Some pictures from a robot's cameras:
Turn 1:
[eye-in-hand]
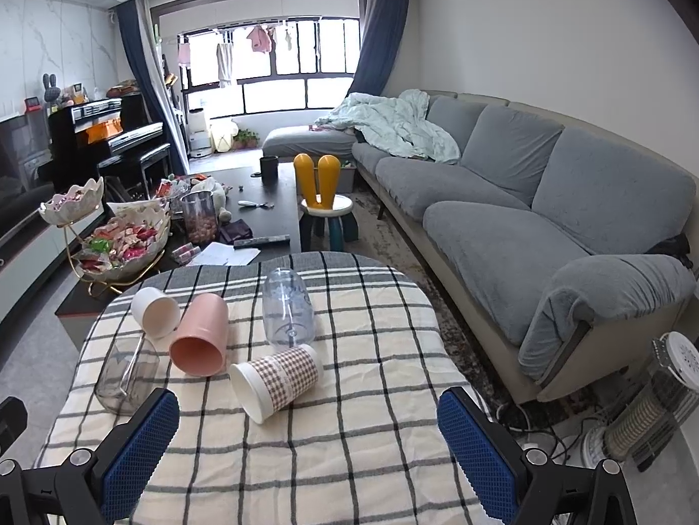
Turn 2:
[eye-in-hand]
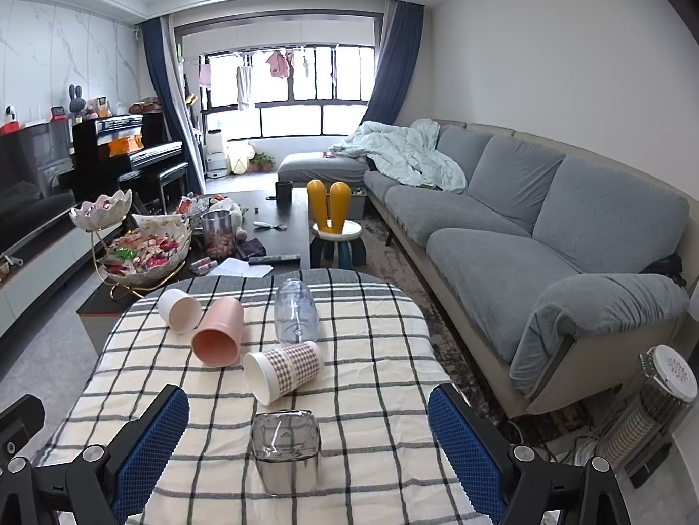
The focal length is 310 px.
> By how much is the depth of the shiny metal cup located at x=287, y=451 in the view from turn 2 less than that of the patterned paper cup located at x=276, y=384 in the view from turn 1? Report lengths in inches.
2.6 inches
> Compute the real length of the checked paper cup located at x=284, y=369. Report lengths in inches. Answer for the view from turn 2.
4.3 inches
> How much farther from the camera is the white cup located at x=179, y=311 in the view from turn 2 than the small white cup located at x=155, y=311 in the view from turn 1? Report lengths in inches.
3.0 inches
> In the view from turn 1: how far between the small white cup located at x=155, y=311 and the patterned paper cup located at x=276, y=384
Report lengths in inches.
9.4 inches
